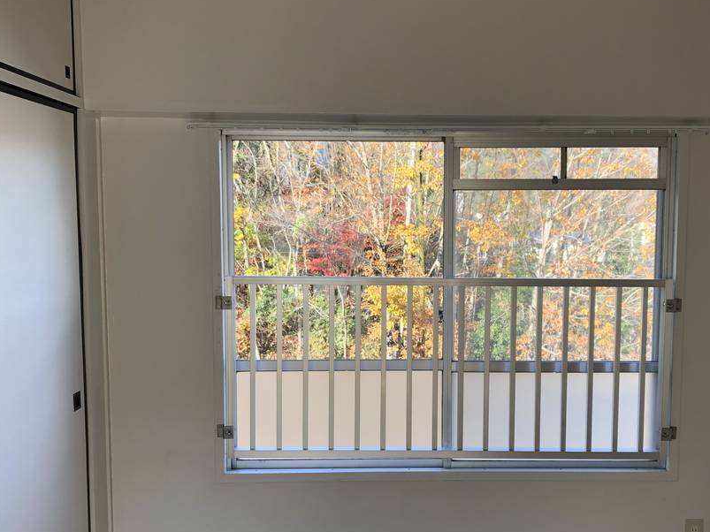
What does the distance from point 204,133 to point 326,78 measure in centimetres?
56

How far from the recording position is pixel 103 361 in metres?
2.97

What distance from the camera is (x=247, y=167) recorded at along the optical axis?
3053 mm

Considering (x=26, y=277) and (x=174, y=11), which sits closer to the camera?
(x=26, y=277)

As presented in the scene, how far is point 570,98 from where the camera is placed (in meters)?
2.79

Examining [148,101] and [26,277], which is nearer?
[26,277]

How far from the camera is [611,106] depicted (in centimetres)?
278

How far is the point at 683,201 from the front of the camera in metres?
2.84

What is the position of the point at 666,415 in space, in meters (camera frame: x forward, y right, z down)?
(2.88, 1.35, 0.65)

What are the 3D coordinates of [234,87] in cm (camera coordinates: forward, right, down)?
(286, -47, -70)

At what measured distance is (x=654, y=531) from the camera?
2888 mm

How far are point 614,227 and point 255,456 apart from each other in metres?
1.84

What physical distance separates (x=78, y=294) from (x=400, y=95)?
149cm

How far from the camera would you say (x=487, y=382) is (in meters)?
2.95

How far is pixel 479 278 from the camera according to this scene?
115 inches

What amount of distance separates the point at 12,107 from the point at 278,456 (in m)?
1.66

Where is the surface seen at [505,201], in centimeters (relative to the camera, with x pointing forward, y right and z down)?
(297, 65, -28)

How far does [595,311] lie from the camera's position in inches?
115

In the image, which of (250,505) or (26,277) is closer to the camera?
(26,277)

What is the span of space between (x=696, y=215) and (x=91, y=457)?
106 inches

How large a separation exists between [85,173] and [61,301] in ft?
1.75
